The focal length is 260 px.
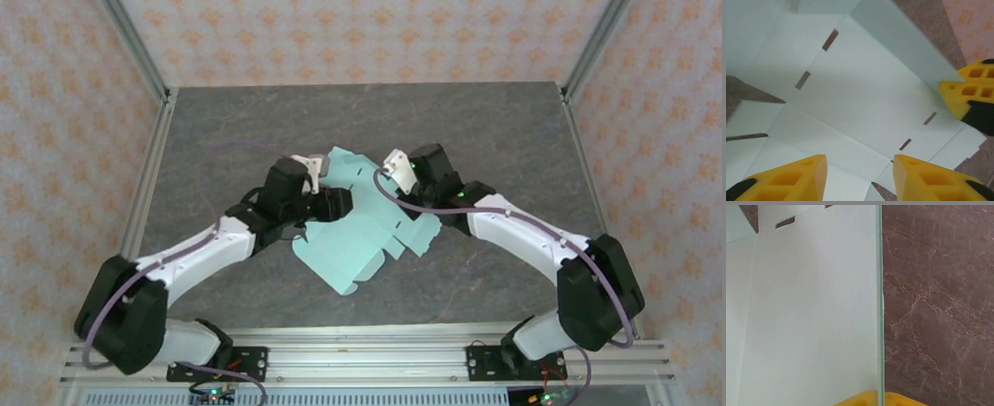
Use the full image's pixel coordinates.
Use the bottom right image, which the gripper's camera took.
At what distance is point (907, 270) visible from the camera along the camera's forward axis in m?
0.26

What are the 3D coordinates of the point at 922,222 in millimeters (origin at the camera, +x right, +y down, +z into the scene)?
(68, -90, 275)

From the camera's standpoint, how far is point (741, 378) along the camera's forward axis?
16.5 centimetres

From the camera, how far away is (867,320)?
122 millimetres

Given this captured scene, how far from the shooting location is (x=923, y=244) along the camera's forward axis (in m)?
0.27

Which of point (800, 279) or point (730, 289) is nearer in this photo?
point (800, 279)

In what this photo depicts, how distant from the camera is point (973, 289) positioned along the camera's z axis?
0.868ft

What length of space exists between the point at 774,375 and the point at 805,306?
4.3 cm

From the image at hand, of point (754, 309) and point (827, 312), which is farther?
point (754, 309)

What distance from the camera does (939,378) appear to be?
0.755ft

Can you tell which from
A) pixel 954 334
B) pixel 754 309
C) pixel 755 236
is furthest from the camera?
pixel 954 334

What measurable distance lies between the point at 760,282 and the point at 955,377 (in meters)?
0.19

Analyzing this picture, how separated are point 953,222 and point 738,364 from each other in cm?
25.4

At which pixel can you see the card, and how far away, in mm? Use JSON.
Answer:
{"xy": [803, 317], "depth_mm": 149}

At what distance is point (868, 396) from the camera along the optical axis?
86mm

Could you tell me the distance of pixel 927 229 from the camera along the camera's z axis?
0.899 feet

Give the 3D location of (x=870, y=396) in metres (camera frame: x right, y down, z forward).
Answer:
(0.004, 0.030, 0.086)

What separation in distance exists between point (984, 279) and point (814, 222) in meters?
0.20
